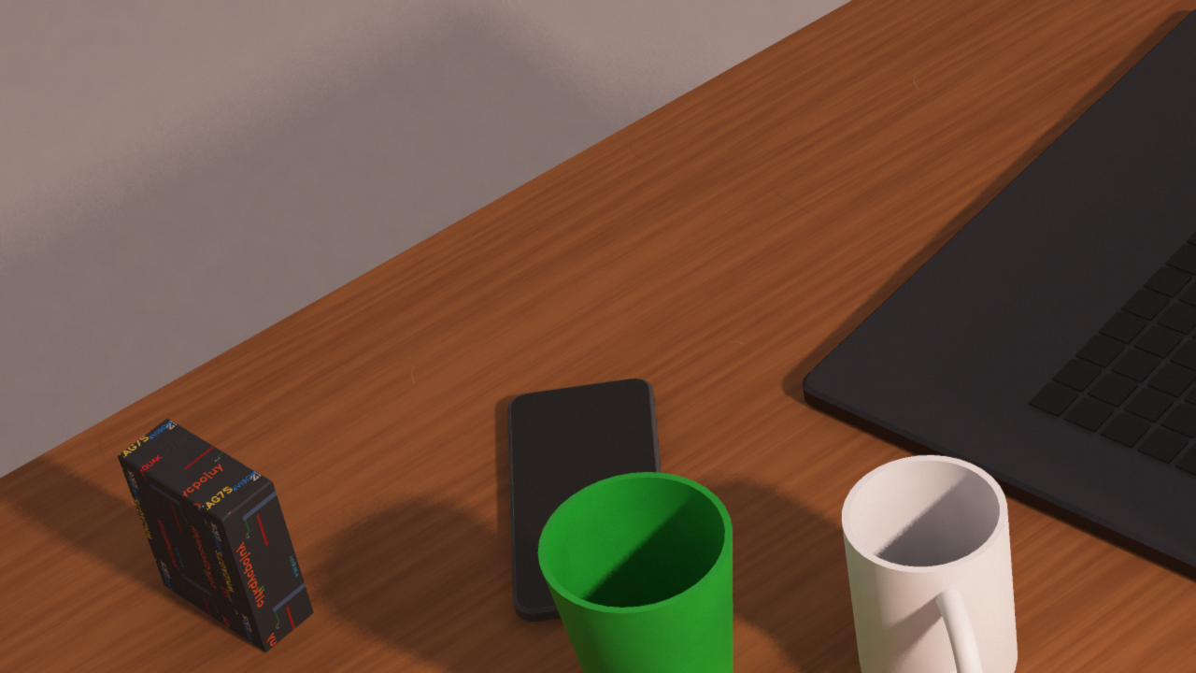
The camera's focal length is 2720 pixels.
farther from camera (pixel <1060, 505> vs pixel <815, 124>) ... pixel <815, 124>
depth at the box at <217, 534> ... 115.3 centimeters
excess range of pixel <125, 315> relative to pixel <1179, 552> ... 128.0 centimeters
